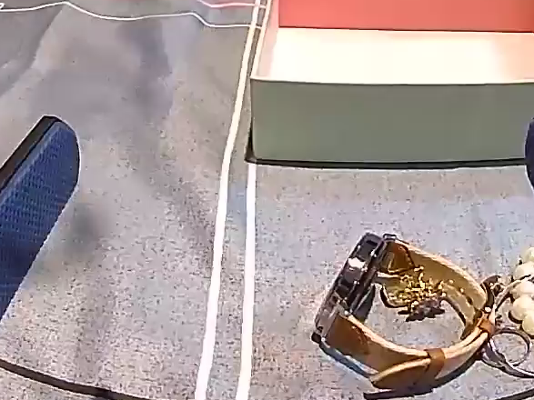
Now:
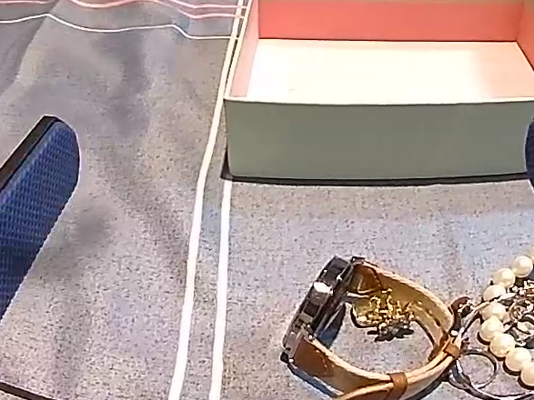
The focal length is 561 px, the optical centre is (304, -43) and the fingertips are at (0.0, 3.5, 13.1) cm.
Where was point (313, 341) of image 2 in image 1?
[348, 317]
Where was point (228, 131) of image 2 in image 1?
[253, 114]
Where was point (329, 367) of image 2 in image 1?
[365, 344]
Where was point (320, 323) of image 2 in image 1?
[352, 302]
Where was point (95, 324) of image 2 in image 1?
[120, 305]
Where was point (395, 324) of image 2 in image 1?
[426, 303]
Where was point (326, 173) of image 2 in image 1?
[351, 155]
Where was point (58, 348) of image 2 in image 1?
[80, 331]
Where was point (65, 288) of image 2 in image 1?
[88, 269]
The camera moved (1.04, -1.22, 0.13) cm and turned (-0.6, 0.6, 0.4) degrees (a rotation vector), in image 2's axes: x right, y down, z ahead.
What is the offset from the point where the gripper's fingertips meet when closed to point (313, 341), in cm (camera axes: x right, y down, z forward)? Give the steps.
Same point in image 1: (348, 317)
Lens distortion: too large to triangulate
Estimated depth ~ 15.1 cm
Right of the camera ~ 0.3 cm
Down from the camera ~ 12.5 cm
Offset = (right, down, depth) - fingertips = (0.3, 12.5, 15.1) - (0.0, 3.5, 13.1) = (0.3, 9.0, 2.0) cm
If I closed now, would that point be between the fingertips? no
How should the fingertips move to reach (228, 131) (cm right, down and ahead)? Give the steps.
Same point in image 1: (253, 114)
Lens distortion: too large to triangulate
Estimated depth ~ 25.7 cm
Right of the camera ~ -3.6 cm
Down from the camera ~ 8.3 cm
Offset = (right, down, depth) - fingertips = (-3.6, 8.3, 25.7) - (0.0, 3.5, 13.1) = (-3.6, 4.8, 12.6) cm
If I closed now, would that point be between the fingertips? no
